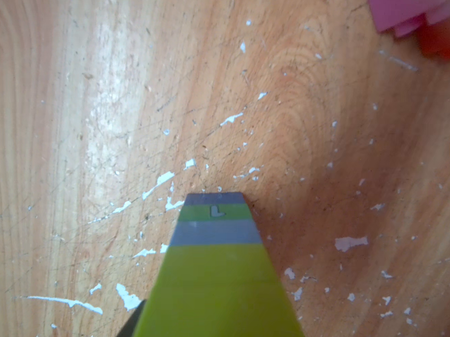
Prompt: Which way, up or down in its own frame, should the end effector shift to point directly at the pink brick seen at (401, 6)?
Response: up

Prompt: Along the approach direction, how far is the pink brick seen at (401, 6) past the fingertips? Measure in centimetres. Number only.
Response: 4.8

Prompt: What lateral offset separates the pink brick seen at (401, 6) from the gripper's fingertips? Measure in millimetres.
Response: 76 right

